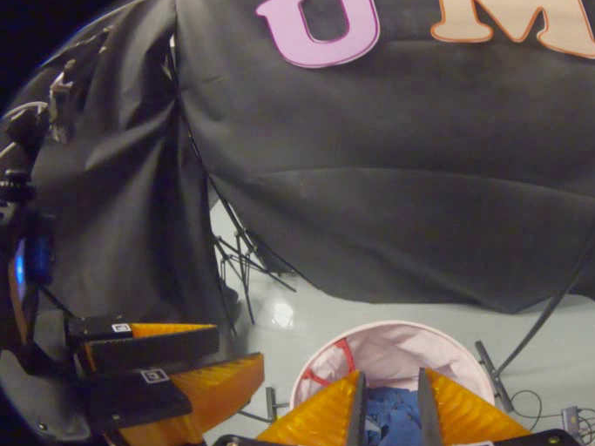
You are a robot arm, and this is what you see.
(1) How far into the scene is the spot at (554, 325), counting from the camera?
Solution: Looks like 68.0 cm.
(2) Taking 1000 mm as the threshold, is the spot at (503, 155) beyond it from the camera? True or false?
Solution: False.
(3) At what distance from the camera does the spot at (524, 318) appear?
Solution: About 78.9 cm from the camera.
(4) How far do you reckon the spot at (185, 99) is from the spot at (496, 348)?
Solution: I'd say 135.2 cm.
